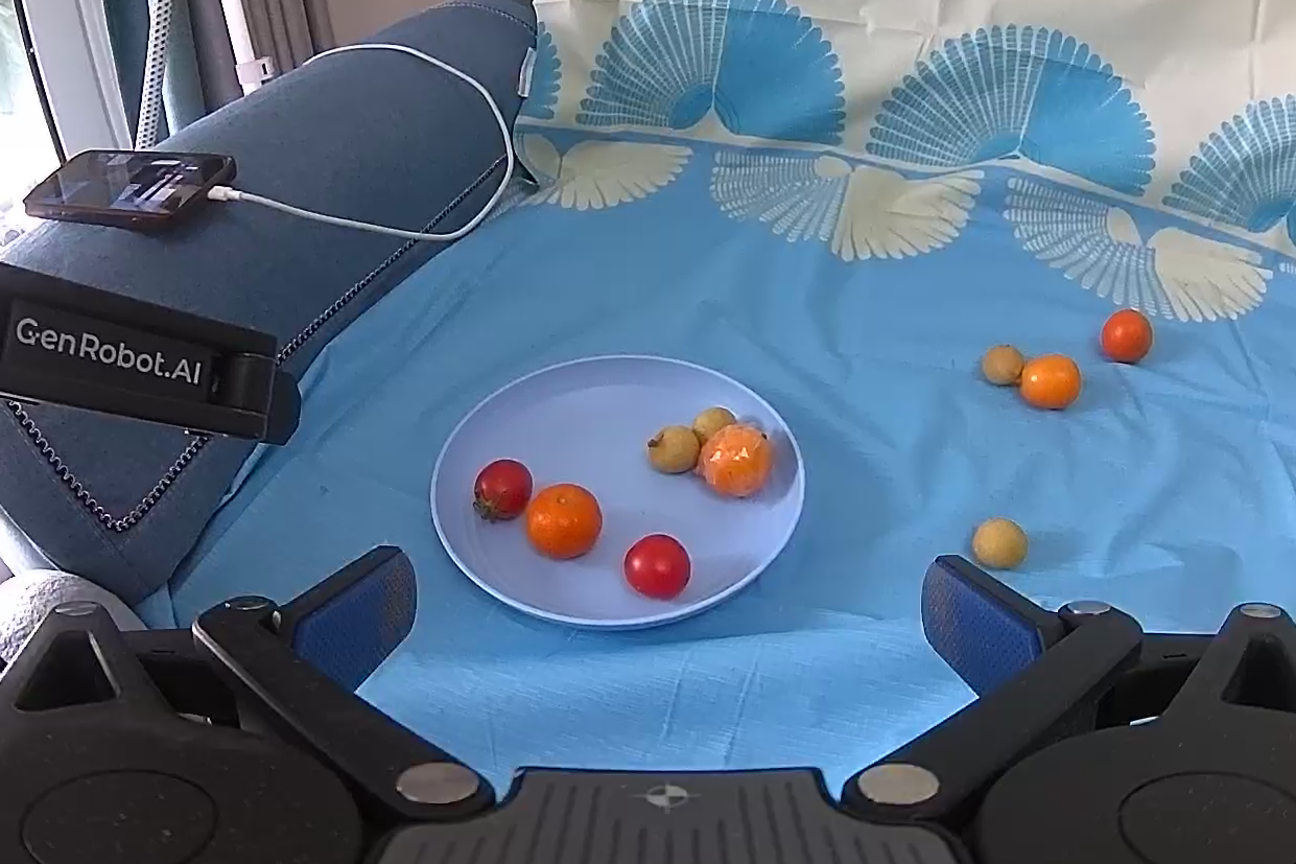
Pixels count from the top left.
> narrower than 9 cm, the pale blue plate? Yes or no?
no
> need distance the yellowish fruit seen at (999, 542) to the pale blue plate seen at (575, 420)
24.4 cm
